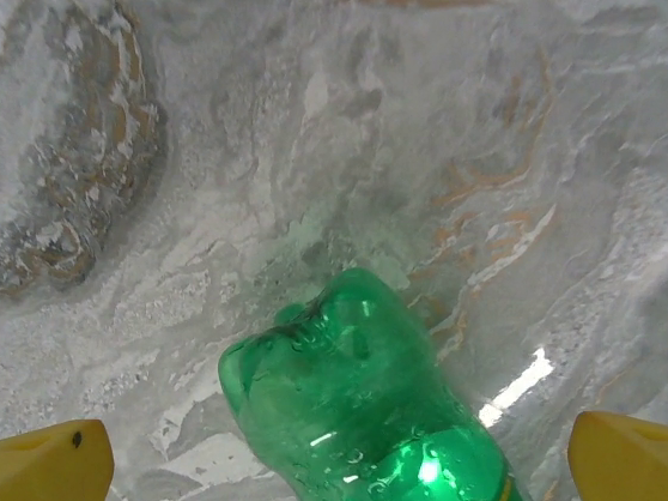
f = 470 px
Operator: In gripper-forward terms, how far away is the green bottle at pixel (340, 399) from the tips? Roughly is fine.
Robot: 3cm
